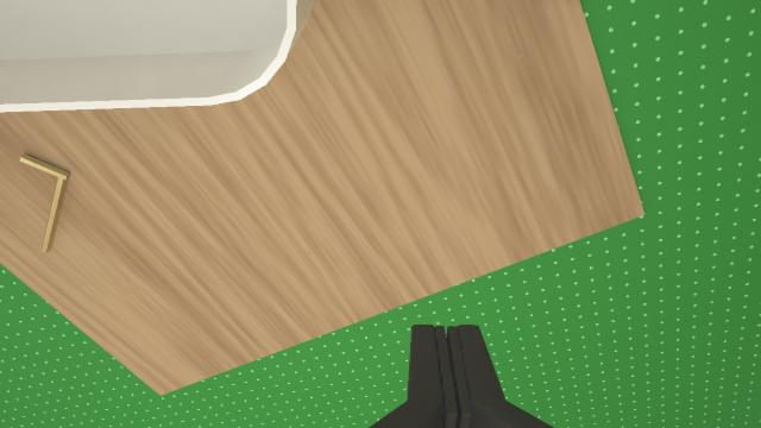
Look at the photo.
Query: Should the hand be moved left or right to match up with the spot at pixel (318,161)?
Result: left
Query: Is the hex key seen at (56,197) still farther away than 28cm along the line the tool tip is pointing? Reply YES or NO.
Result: NO.
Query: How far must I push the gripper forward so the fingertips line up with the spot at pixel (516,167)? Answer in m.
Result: Approximately 0.126m.
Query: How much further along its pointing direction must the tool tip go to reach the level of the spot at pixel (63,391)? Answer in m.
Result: About 0.142m, forward only.
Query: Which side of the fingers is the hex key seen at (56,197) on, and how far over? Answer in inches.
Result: My estimate is 6.7in left.
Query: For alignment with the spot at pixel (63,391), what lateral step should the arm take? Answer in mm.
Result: Roughly 224mm left.
